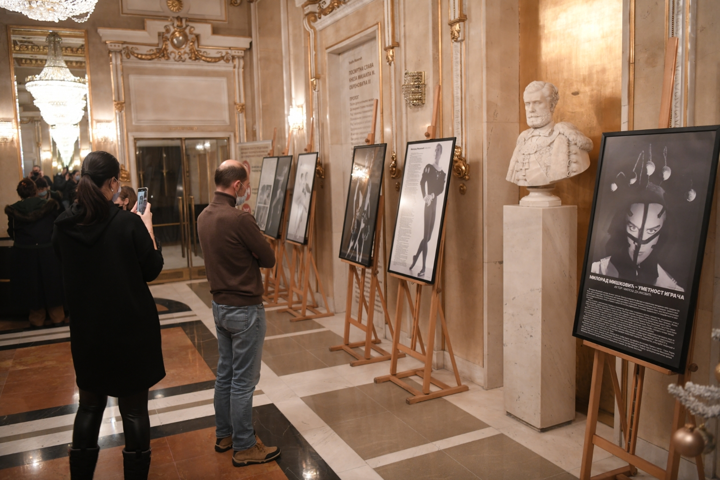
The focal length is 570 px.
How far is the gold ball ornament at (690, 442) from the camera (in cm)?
157.2
